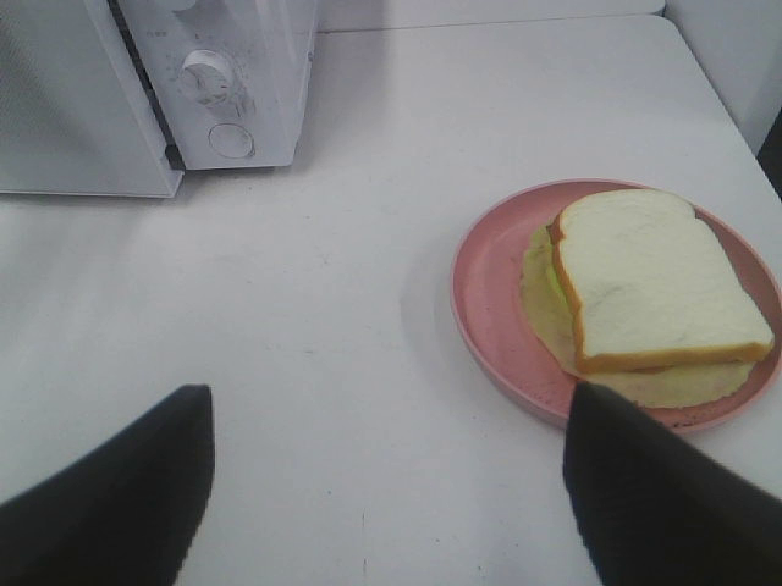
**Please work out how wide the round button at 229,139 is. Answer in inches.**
1.4

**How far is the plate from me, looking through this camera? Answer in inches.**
16.2

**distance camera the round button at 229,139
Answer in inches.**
19.6

